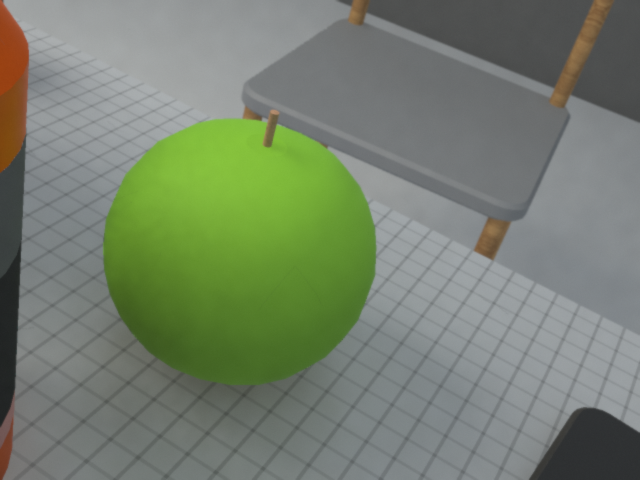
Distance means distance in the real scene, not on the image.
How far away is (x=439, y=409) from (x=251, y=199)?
0.101 meters

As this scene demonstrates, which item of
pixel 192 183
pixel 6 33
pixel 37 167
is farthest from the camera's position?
pixel 37 167

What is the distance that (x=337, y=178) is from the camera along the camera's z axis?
0.756 feet

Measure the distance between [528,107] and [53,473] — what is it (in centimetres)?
125.9

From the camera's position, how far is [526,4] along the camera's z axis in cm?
264.0

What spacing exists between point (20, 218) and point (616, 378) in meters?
0.220

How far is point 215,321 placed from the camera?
21.2 centimetres

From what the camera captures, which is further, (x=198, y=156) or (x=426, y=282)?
(x=426, y=282)

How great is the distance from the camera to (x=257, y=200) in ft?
0.697

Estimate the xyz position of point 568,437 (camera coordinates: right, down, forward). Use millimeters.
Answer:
(77, 61, 259)

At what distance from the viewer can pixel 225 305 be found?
211mm

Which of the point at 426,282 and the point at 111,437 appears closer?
the point at 111,437

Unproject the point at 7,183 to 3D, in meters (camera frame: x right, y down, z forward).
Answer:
(-0.058, -0.010, 0.155)

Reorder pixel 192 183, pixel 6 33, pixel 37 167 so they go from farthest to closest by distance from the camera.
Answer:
pixel 37 167, pixel 192 183, pixel 6 33

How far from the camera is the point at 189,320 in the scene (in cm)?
21.4

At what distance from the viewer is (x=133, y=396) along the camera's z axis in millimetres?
241

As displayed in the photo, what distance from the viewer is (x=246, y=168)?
0.713 ft

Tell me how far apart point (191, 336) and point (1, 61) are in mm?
94

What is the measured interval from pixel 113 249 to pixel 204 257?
0.031 meters

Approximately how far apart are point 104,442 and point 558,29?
2.642 meters

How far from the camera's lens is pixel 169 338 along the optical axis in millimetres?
219

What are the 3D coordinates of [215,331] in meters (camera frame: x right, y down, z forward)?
(-0.027, 0.023, 0.214)
